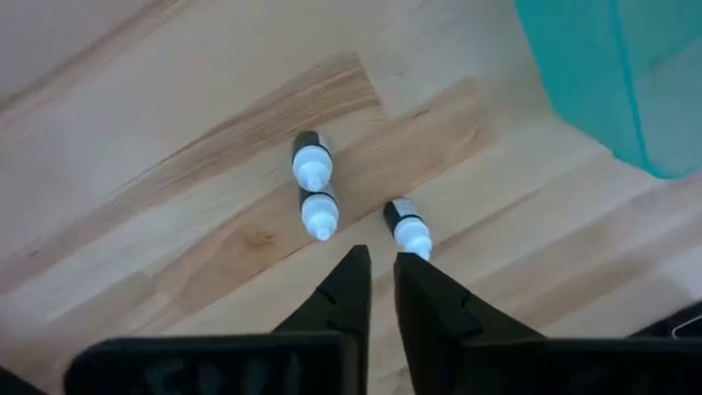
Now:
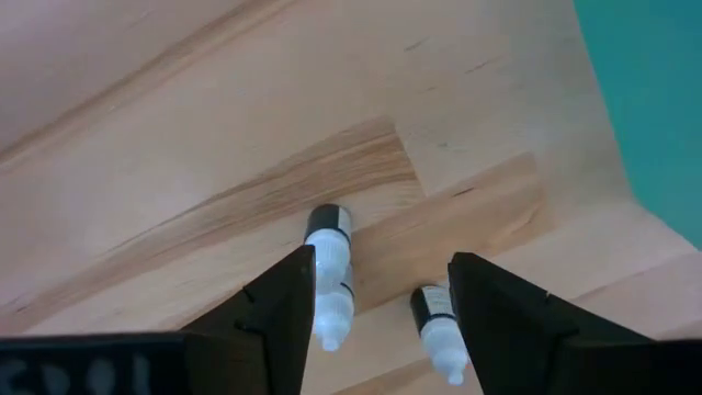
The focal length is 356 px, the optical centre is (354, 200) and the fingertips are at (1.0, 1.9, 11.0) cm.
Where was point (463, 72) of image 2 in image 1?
[410, 10]
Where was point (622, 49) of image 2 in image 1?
out of view
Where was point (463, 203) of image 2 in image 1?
[420, 124]
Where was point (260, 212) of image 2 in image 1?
[248, 144]
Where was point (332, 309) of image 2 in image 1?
[321, 210]
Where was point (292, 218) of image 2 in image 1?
[278, 147]
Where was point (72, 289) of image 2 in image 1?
[82, 230]
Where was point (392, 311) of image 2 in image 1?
[369, 224]
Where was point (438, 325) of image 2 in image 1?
[407, 223]
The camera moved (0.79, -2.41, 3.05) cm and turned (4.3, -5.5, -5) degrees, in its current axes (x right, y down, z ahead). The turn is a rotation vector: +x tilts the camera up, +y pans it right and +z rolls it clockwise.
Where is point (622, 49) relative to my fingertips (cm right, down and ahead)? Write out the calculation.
In image 1: out of view, so can't triangulate
Estimated depth: about 11.8 cm
Right of the camera: about 9.0 cm
Down from the camera: about -5.1 cm
Offset = (right, down, depth) - fingertips = (9.0, -5.1, 11.8) - (1.0, 1.9, 11.0) = (8.0, -7.0, 0.8) cm
Would closing now pinch that exact spot? no
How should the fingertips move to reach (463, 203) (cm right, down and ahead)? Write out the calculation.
In image 1: (420, 124)
Lens distortion: small
With the camera's turn undone = (420, 124) rotated by (-4.3, 5.5, 5) degrees = (460, 158)
Disparity in y = 158 - 203 = -45 px
Pixels from centre = 158 - 200 = -42 px
Depth = (focal length * move down - pixels from centre * move ahead) / disparity = (356 * (-2.41) - (-42) * 3.05) / (-45) = (-857.96 - (-128.1)) / (-45) = -729.86 / (-45) = 16.2 cm
Right of the camera = (x - centre x) * depth / focal length = (463 - 354) * 16.2 / 356 = 5.0 cm
Down from the camera = (y - centre y) * depth / focal length = (203 - 200) * 16.2 / 356 = 0.1 cm
Offset = (right, down, depth) - fingertips = (5.0, 0.1, 16.2) - (1.0, 1.9, 11.0) = (4.0, -1.8, 5.2) cm
Would closing now pinch that exact spot? no
